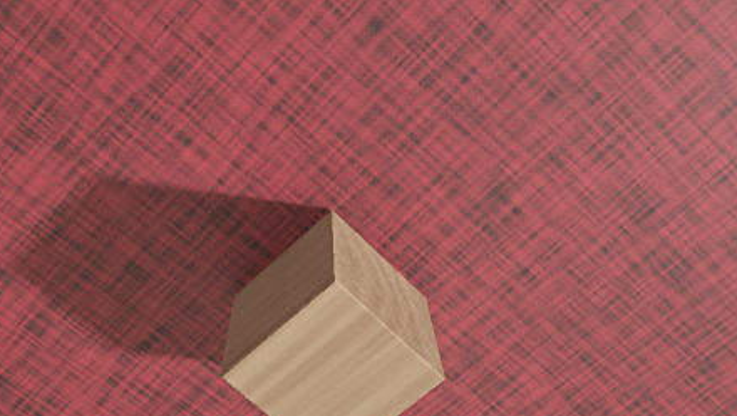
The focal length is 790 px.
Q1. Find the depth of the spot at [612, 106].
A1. 19.1 cm.

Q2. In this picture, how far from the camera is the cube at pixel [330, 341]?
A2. 17.2 cm.

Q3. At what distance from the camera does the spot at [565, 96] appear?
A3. 18.9 cm.

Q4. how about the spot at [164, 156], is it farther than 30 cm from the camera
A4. No.

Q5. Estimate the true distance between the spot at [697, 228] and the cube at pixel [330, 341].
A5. 10.0 cm.

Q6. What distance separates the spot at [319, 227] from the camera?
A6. 19.5 cm.

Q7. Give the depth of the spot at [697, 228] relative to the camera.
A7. 20.6 cm.

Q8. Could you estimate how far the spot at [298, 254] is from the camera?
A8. 19.2 cm.

